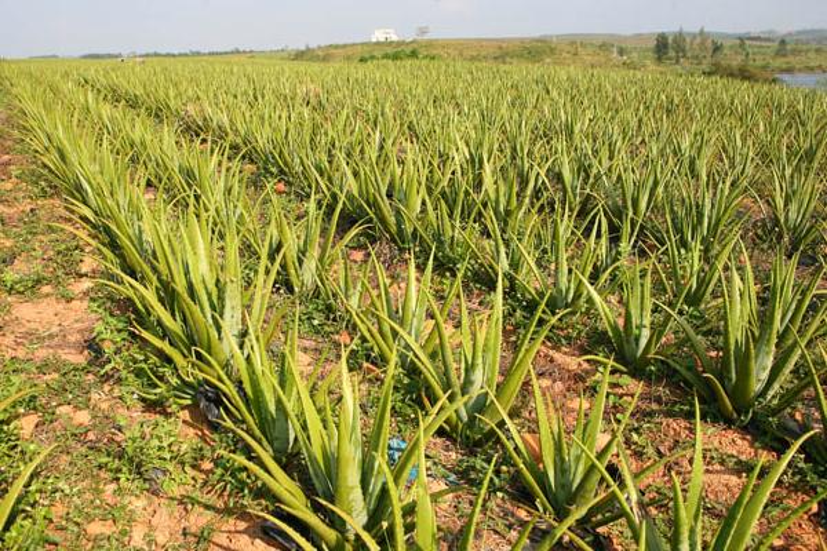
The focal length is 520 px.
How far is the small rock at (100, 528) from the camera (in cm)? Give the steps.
Edges: (84, 529), (115, 526)
Actual size ≈ 9.3 cm
Apparent size = √((115 - 84)² + (529 - 526)²) = 31 px
Depth = focal length · actual size / apparent size = 520 · 9.3 / 31 = 156.0 cm
